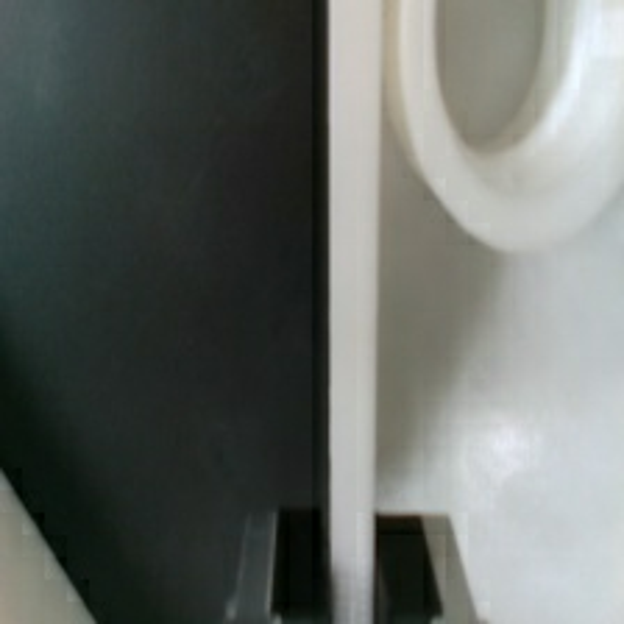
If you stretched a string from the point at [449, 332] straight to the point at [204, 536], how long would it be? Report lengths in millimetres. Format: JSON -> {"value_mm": 68}
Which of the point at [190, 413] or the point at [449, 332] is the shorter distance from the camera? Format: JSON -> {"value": "point at [449, 332]"}
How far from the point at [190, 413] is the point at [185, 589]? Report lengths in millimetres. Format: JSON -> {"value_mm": 28}
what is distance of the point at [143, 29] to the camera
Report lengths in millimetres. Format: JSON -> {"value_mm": 93}
